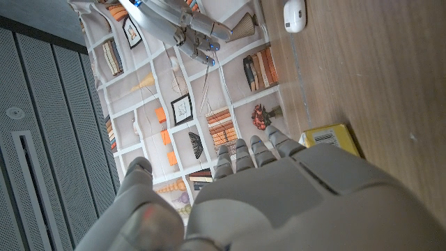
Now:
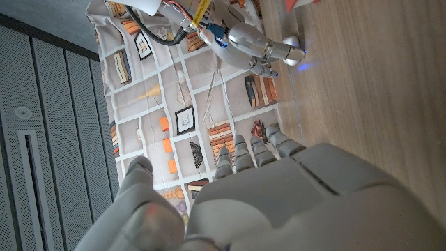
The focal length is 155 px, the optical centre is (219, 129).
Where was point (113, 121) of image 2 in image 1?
[107, 116]
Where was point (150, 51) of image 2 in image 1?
[140, 38]
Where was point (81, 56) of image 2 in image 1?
[69, 51]
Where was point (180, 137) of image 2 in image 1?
[178, 128]
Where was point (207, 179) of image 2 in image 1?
[208, 169]
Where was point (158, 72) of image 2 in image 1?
[150, 60]
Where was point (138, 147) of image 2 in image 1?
[135, 141]
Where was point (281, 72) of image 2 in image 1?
[283, 47]
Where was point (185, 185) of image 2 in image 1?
[186, 176]
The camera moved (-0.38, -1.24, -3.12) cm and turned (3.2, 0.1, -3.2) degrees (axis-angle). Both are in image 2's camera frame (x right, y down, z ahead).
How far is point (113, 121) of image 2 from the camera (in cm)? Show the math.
Match in image 1: (107, 116)
Lens distortion: small
Without the rotation = (107, 116) rotated by (-3.2, -0.1, 3.2) degrees = (108, 118)
Parallax in x = 108 - 113 = -5 px, too small to triangulate
Depth by eye ≈ 82.6 cm
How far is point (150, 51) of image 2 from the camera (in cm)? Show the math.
Match in image 1: (140, 38)
Lens distortion: small, but non-square pixels can throw off triangulation
Depth by eye ≈ 76.3 cm
